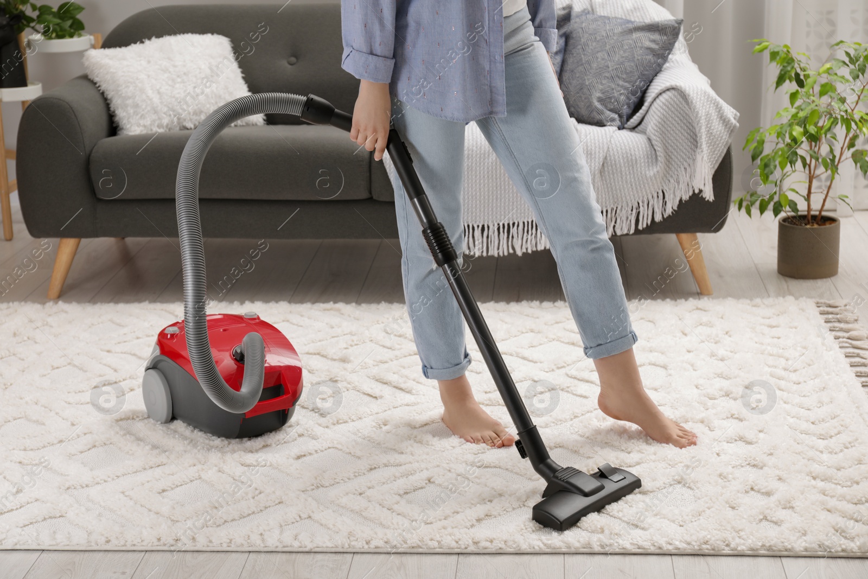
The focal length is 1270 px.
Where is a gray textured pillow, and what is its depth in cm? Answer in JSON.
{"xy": [612, 64], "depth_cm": 347.2}
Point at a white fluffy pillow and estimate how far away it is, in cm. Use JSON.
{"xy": [167, 81], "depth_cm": 364.6}
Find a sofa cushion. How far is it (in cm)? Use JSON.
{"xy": [236, 166], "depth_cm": 333.5}
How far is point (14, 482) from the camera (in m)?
2.49
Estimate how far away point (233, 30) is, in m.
3.95
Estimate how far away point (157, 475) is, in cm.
250.2
